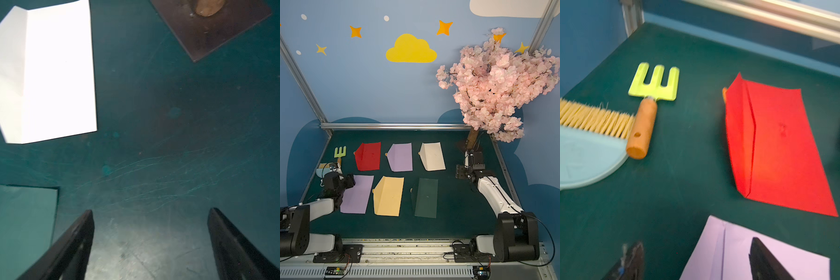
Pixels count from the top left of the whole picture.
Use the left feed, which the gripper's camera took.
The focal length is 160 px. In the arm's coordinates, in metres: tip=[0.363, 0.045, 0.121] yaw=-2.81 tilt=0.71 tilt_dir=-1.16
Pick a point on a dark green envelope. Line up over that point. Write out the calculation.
Dark green envelope: at (11, 230)
Spot straight below the gripper: (154, 195)
Offset right in the picture ≈ -0.185 m
Offset up in the picture ≈ -0.044 m
Picture right, in the arm's axes = (cos(yaw), sin(yaw)) = (cos(-2.81), sin(-2.81)) = (-0.946, -0.326)
Picture up, in the arm's axes = (-sin(yaw), cos(yaw)) = (0.326, -0.946)
Move = offset right × picture right + offset up × picture up = -0.185 × (-0.946, -0.326) + (-0.044) × (0.326, -0.946) = (0.161, 0.102) m
Target = tip + move = (0.363, 0.045) + (0.161, 0.102) = (0.524, 0.147) m
Length of the move = √(0.161² + 0.102²) = 0.191 m
Lined up before the move (within 0.02 m)? 0.191 ≥ 0.02, so no
